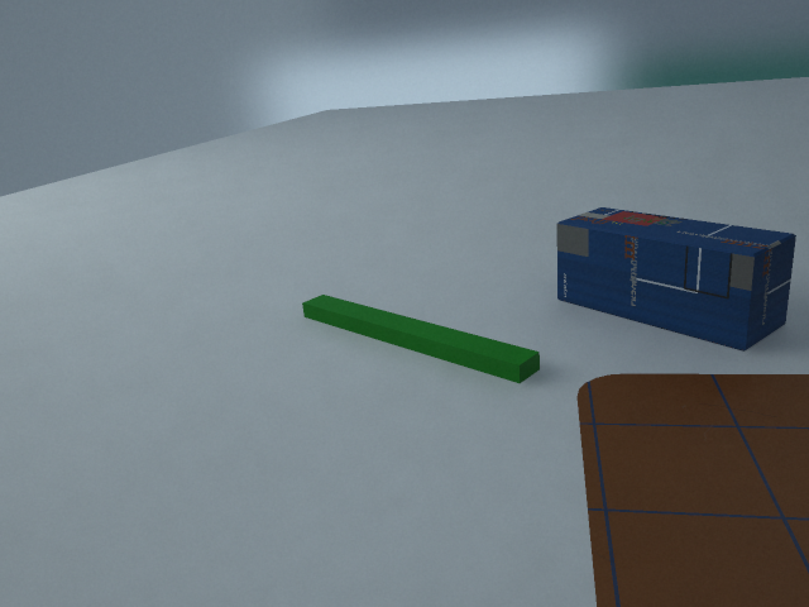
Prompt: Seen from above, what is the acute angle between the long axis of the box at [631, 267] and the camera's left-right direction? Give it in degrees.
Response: 51

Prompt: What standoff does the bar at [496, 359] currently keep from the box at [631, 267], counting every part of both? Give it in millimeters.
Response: 55

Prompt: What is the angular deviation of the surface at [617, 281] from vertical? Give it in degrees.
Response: 0

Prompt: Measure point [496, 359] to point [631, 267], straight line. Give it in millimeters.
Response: 70

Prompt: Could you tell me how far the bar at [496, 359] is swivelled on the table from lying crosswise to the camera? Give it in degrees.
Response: 43

